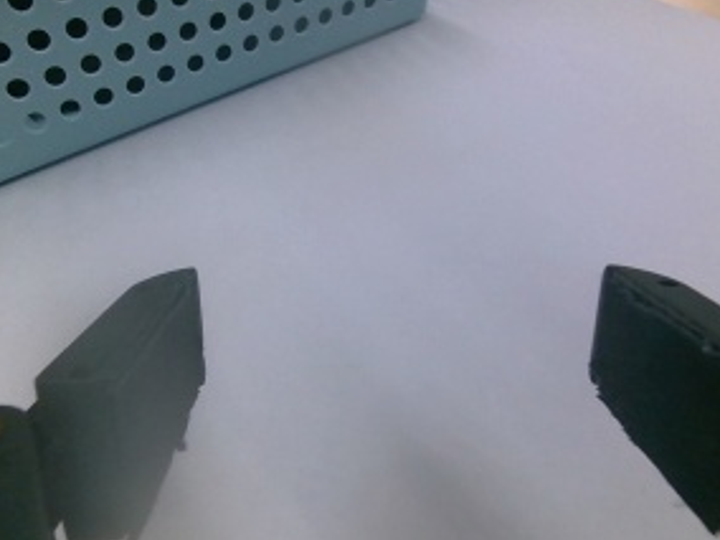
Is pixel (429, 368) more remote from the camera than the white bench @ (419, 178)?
No.

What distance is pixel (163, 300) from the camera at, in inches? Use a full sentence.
Relative to the camera, pixel (163, 300) sits at a depth of 3.4 inches.

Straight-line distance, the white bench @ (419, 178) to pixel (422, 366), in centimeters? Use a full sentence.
As the crow flies, the white bench @ (419, 178) to pixel (422, 366) is 9.1 centimeters.

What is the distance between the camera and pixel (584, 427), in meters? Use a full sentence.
The z-distance from the camera to pixel (584, 427) is 0.158 meters.

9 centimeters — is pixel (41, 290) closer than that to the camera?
No.

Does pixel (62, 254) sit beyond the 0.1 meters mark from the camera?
Yes.

